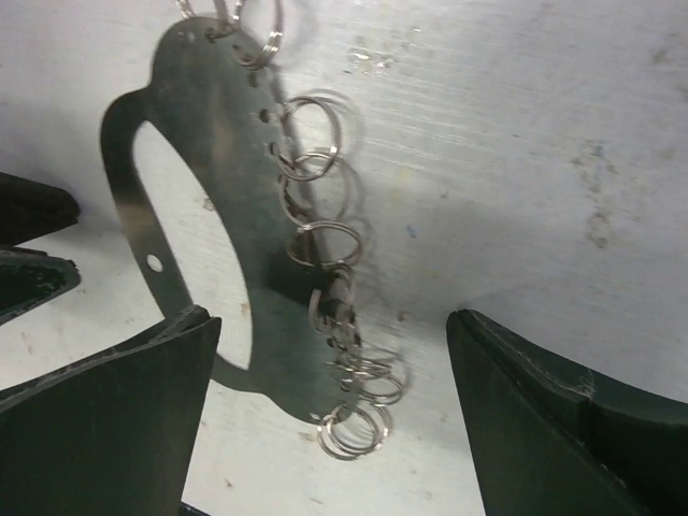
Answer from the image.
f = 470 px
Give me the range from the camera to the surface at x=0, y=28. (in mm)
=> 158 millimetres
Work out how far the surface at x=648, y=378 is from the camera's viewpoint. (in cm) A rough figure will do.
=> 14 centimetres
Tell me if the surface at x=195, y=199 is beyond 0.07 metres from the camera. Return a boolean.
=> true
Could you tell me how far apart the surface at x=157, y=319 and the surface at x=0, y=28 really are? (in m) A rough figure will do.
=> 0.12 metres
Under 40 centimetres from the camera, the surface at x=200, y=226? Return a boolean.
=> true
